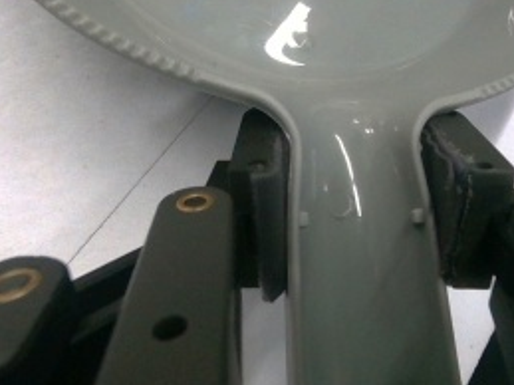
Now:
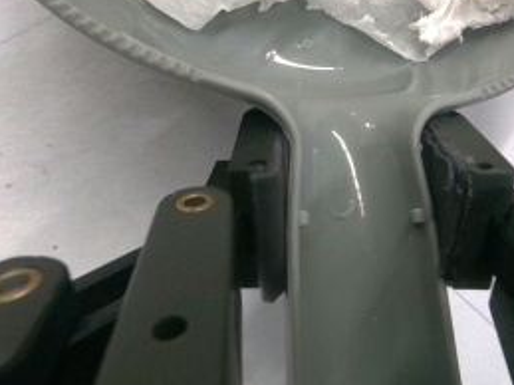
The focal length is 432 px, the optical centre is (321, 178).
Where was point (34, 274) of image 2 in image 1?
on the gripper
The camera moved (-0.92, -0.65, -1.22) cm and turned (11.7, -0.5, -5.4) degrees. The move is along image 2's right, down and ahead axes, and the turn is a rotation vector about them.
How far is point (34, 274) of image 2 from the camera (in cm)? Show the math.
Same point in image 1: it moves with the camera, so can't triangulate
Depth ≈ 6.0 cm
